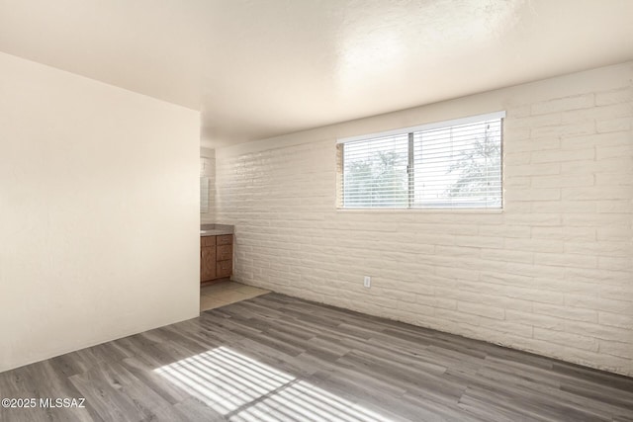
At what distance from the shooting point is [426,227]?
3.38 metres

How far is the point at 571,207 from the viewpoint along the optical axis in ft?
8.52

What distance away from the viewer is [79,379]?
2.30 meters

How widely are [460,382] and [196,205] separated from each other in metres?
3.13

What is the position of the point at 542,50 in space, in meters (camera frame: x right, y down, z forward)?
(1.62, -1.15, 2.25)

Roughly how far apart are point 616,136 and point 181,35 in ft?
10.8

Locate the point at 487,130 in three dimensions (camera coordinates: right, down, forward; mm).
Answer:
(1655, -777, 3043)

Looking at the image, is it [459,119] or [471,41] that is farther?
[459,119]

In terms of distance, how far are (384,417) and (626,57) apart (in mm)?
3087

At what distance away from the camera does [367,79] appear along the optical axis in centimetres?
274

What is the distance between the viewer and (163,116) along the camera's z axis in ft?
11.0

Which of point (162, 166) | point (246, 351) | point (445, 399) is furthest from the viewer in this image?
point (162, 166)

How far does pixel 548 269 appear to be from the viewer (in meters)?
2.69

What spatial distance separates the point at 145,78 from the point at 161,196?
1.18m

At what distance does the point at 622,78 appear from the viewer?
94.9 inches

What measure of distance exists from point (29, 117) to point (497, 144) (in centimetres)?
403

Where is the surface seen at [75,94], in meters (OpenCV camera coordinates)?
(-2.08, -1.01, 2.71)

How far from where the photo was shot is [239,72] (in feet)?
8.70

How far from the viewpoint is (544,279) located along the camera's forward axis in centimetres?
270

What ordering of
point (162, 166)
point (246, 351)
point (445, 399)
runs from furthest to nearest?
point (162, 166), point (246, 351), point (445, 399)

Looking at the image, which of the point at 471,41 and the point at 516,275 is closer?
the point at 471,41

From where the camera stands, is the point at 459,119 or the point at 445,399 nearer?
the point at 445,399

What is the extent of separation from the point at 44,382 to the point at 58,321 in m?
0.54
